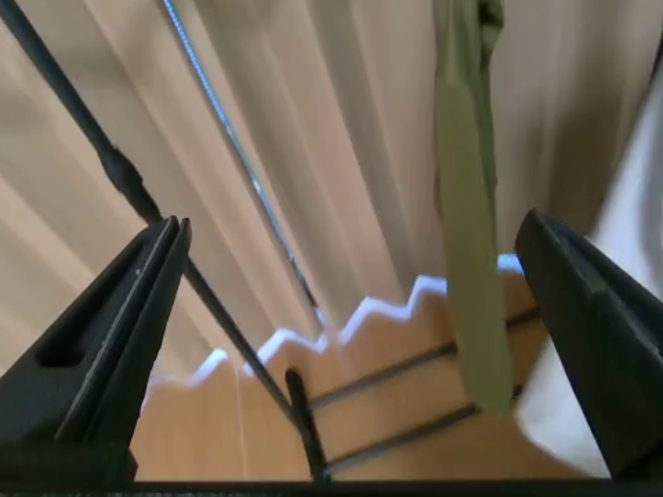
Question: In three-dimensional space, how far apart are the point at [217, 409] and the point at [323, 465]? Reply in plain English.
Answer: 0.329 m

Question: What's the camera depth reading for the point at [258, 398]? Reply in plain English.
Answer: It's roughly 1.181 m from the lens.

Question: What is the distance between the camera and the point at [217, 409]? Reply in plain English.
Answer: About 1.188 m from the camera.

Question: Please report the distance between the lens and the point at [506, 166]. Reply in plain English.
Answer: Approximately 0.920 m.

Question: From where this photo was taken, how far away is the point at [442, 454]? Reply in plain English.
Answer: The camera is 1.009 m from the point at [442, 454].

